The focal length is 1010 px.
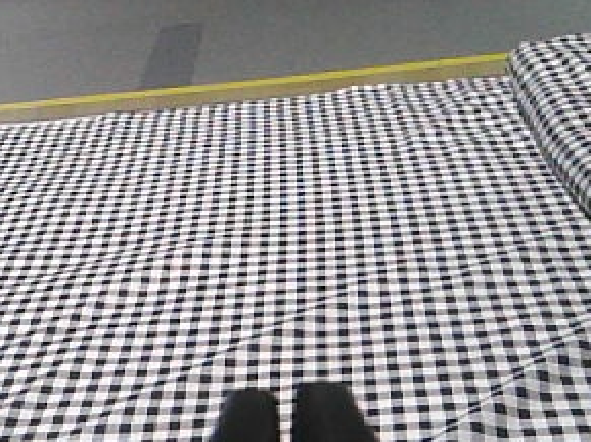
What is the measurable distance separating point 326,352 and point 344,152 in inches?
17.97

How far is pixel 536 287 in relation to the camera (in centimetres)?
96.2

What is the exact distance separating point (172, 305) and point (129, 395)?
0.486 ft

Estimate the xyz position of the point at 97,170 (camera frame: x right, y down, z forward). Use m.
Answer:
(-0.264, -0.067, 1.344)

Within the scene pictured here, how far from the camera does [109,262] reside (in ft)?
3.621

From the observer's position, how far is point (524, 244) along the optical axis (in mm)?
1033

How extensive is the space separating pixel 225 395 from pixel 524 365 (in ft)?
0.823

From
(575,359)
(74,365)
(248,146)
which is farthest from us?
(248,146)

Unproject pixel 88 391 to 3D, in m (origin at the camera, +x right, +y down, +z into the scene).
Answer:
(-0.180, 0.149, 0.886)

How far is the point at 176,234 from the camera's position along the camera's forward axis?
114.7cm

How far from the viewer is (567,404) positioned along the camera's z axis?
2.624 ft

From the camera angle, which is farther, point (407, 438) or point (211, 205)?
point (211, 205)

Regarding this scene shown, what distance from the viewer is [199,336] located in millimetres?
946

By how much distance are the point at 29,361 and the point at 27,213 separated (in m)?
0.344

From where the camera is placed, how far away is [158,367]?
907 millimetres

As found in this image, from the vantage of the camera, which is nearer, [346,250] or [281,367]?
[281,367]

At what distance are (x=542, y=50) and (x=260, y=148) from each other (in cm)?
41.2

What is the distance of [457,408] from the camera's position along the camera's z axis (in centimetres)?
80.5

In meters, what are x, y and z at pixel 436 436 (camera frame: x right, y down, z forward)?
(0.107, 0.165, 0.777)

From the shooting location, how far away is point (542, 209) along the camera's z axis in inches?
43.48

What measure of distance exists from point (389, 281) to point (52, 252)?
39.8 centimetres

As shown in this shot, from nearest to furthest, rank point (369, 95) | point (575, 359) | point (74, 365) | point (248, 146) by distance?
point (575, 359)
point (74, 365)
point (248, 146)
point (369, 95)
